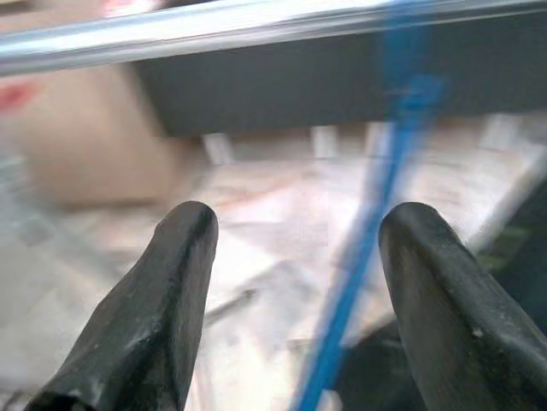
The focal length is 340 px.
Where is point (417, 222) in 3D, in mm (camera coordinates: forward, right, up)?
(88, 36, -4)

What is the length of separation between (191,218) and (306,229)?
0.97 m

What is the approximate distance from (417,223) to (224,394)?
2.764ft

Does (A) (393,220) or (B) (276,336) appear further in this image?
(B) (276,336)

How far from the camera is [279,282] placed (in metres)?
0.95

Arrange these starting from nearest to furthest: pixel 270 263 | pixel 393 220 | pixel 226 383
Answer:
pixel 393 220 → pixel 226 383 → pixel 270 263

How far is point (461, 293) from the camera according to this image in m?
0.07

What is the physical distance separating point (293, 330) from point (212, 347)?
20.8cm

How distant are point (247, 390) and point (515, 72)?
104.1 cm

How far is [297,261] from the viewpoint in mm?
982

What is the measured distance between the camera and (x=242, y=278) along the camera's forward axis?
3.181 ft

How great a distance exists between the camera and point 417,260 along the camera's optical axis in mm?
80

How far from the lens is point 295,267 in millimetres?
970

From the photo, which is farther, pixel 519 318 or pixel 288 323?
pixel 288 323

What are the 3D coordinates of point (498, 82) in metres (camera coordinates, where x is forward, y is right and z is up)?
(0.920, 0.598, 0.334)

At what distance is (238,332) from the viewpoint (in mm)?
879

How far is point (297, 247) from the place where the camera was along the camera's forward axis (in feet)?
3.31

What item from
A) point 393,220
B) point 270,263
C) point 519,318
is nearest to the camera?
point 519,318

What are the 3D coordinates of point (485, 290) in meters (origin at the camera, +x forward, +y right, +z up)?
(0.064, 0.039, -0.015)

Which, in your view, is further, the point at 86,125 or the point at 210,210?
the point at 86,125

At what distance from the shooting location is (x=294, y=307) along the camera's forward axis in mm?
900

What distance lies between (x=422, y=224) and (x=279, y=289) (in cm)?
87.7

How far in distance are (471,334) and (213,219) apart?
6.8 centimetres
